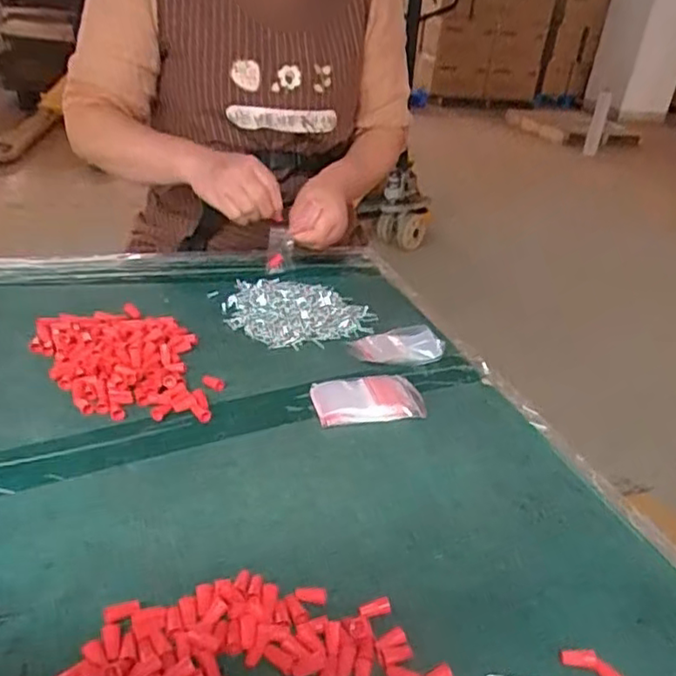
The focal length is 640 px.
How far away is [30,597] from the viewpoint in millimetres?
437

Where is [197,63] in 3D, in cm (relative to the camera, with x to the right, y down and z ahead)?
(-21.0, -40.9, 102.2)

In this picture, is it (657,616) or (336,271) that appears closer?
(657,616)

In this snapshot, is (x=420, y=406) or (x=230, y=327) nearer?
(x=420, y=406)

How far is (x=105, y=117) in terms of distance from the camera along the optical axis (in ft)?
3.209

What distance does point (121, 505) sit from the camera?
1.710 feet

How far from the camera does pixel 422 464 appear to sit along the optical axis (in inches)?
24.21

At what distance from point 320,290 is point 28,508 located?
1.601ft

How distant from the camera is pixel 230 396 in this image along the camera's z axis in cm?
67.8

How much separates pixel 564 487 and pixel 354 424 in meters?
0.215

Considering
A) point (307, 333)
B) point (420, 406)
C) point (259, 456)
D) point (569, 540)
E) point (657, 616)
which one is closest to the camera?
point (657, 616)

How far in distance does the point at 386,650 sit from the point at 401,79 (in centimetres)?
97.8

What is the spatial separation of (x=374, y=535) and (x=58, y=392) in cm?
35.5

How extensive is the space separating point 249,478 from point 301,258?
52.8 cm

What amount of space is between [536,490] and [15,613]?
43.5 centimetres

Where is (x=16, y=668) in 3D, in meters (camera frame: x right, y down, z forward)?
(-0.199, 0.204, 0.388)

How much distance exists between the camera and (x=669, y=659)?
432 mm

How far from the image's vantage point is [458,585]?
475mm

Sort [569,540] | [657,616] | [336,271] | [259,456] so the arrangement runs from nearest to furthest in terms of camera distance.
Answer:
[657,616]
[569,540]
[259,456]
[336,271]

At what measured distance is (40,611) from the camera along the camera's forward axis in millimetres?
427

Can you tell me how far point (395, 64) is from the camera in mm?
1113

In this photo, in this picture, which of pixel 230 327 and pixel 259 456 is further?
pixel 230 327

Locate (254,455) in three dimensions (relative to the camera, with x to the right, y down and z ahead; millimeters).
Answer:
(-77, 110, 596)
